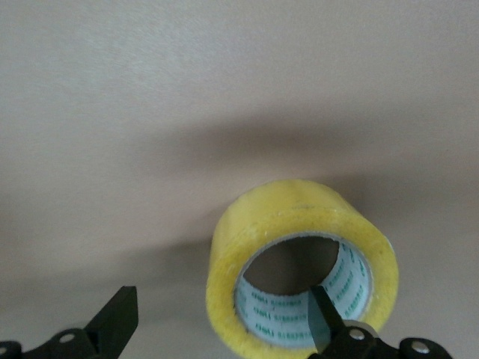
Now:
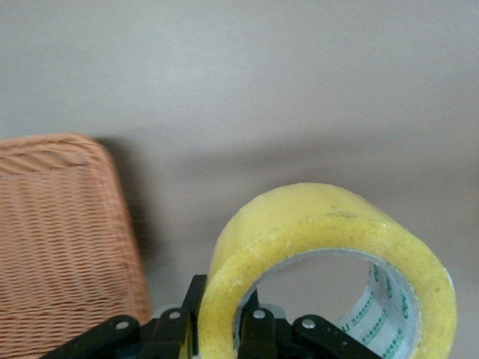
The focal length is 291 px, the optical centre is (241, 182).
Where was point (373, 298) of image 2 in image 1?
moved
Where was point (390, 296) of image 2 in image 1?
moved
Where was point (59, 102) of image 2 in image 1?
out of view
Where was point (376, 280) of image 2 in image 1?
moved
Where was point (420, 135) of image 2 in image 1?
[392, 91]
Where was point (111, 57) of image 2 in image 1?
out of view
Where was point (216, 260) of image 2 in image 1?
moved
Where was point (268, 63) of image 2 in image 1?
out of view
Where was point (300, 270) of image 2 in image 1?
[197, 335]
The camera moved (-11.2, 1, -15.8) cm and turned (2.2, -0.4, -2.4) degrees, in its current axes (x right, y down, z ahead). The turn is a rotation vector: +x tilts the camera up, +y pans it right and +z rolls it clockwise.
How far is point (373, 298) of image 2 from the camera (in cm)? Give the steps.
In image 1: it moved, so can't triangulate
Depth by eye ≈ 16.0 cm
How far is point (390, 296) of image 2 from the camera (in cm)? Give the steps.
In image 1: it moved, so can't triangulate
Depth by eye ≈ 14.3 cm
